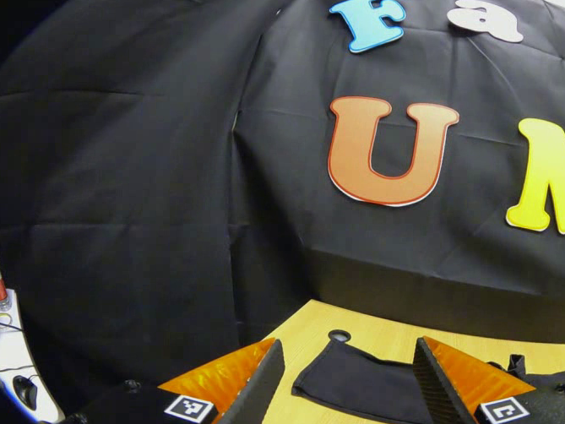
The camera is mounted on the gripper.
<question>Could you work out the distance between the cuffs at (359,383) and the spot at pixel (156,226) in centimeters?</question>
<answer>62cm</answer>
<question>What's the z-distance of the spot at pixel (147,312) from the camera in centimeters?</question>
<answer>66cm</answer>
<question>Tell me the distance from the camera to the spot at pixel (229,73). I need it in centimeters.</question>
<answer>70cm</answer>
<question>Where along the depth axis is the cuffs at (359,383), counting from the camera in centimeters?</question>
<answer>39cm</answer>
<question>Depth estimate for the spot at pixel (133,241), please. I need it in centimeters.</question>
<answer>64cm</answer>
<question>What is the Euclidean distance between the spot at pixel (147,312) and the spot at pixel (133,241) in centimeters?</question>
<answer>23cm</answer>
